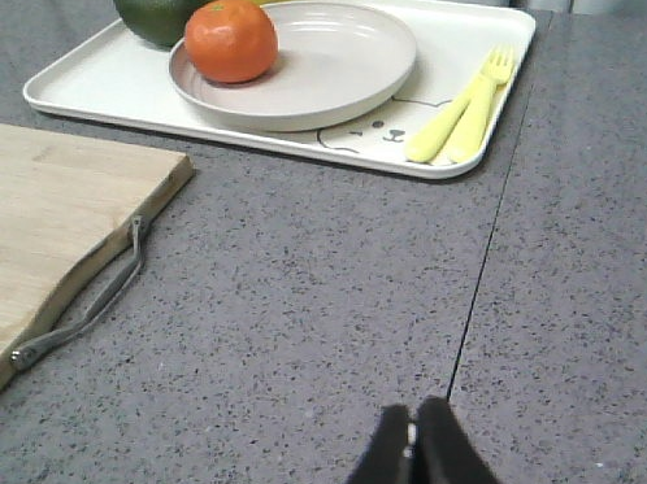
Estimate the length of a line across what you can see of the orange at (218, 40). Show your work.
Actual size ≈ 7.1 cm
Opposite edges: (185, 40), (277, 40)
Apparent size = 277 − 185 = 92 px
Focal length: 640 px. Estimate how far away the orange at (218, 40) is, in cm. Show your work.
Distance = focal length × actual size / apparent size = 640 × 7.1 / 92 = 49.4 cm
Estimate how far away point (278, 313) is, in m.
0.361
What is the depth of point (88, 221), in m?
0.394
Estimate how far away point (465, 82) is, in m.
0.534
